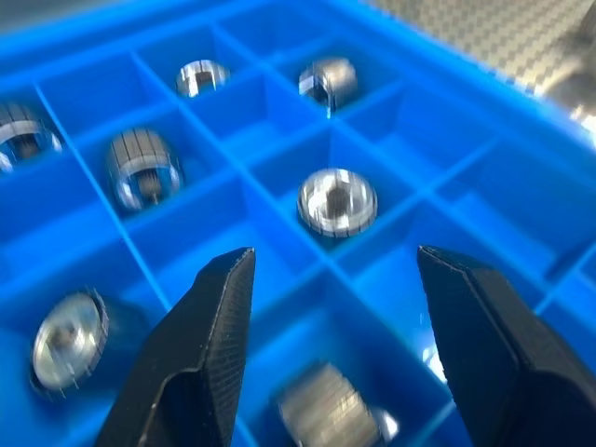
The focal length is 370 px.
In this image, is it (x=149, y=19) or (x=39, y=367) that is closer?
(x=39, y=367)

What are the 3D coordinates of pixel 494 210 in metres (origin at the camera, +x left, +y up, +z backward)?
(-0.093, 0.009, -0.173)

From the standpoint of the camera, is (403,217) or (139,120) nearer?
(403,217)

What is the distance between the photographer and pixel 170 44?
0.208 meters

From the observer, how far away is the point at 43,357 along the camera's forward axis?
119 mm

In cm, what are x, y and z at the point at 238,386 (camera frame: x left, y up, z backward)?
(1.4, -3.6, -8.4)

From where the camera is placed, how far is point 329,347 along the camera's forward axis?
0.458ft

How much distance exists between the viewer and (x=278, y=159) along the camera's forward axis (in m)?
0.166

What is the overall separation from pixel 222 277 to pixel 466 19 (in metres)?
0.357

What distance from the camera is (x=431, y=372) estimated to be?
0.357 ft

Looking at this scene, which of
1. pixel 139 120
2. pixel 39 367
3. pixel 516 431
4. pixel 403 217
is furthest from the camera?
pixel 139 120

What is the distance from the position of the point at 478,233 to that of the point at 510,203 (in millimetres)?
44

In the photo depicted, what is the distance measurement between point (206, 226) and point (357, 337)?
0.255ft

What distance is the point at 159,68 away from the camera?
20.9cm

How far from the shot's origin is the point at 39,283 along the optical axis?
128 millimetres

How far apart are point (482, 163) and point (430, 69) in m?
0.051

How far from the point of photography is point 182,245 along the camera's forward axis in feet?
0.508

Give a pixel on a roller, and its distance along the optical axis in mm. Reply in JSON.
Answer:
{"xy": [327, 408], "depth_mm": 106}
